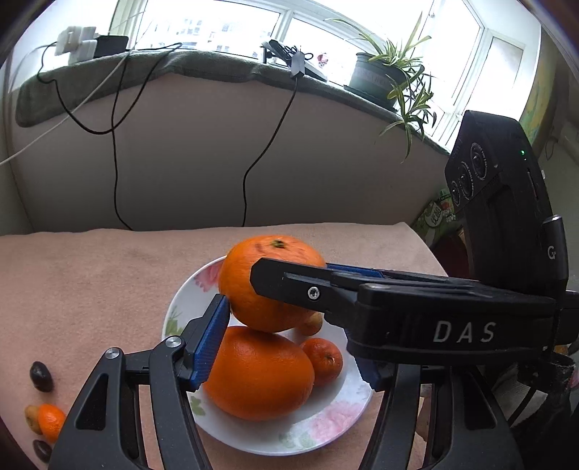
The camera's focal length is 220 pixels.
Operator: Is pixel x=299, y=187 further back in the scene than pixel x=242, y=286?
[A] No
[B] Yes
Robot: B
Operator: Is pixel x=132, y=187 further back in the scene than pixel x=234, y=210?
[A] No
[B] Yes
Robot: A
Operator: Is pixel x=180, y=362 further back in the scene than pixel x=222, y=236?
[A] No
[B] Yes
Robot: A
Operator: Pixel x=147, y=304 — depth?
[A] 0.169 metres
[B] 0.363 metres
Robot: A
